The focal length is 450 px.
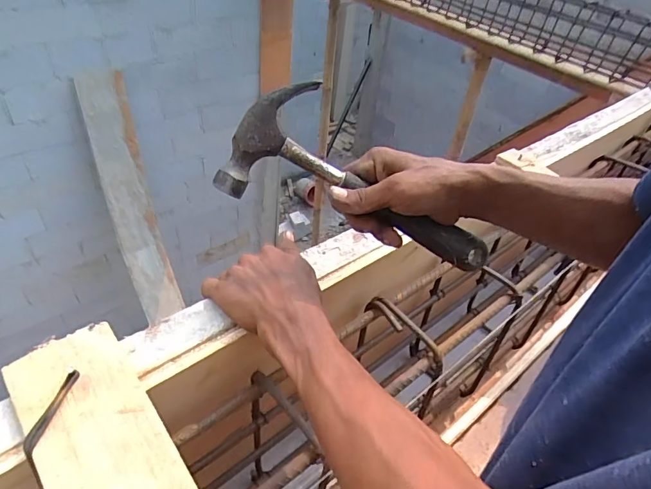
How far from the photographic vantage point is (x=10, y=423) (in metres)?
0.316

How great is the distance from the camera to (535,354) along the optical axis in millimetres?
432

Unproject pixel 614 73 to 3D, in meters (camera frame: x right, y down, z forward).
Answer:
(1.100, -0.653, 1.726)

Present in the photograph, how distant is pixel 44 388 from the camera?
32.5 cm

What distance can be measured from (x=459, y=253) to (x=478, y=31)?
6.473ft

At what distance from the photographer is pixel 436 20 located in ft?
6.798

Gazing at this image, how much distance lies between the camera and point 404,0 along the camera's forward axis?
2172 mm

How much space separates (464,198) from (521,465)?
198mm

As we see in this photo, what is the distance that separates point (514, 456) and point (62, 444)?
29.2 cm

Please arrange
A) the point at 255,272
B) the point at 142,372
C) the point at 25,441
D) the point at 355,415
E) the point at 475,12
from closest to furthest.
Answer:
1. the point at 355,415
2. the point at 25,441
3. the point at 142,372
4. the point at 255,272
5. the point at 475,12

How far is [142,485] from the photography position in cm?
29.5

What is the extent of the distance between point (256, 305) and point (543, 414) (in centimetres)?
22.4

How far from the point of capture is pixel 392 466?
235 mm

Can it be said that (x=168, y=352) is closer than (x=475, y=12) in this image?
Yes

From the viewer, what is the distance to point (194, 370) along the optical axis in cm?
38.4

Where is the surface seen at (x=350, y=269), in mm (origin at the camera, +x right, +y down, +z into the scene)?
(26, 26, 478)

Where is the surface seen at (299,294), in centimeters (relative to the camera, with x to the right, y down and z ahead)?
(-2.3, 4.3, 38.6)

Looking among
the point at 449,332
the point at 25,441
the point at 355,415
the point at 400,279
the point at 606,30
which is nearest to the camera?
the point at 355,415

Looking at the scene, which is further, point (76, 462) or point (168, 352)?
point (168, 352)

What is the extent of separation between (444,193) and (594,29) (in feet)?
6.024

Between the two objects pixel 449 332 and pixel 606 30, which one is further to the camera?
pixel 606 30

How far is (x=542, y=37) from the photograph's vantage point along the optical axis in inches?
73.03

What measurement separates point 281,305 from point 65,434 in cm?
17.3
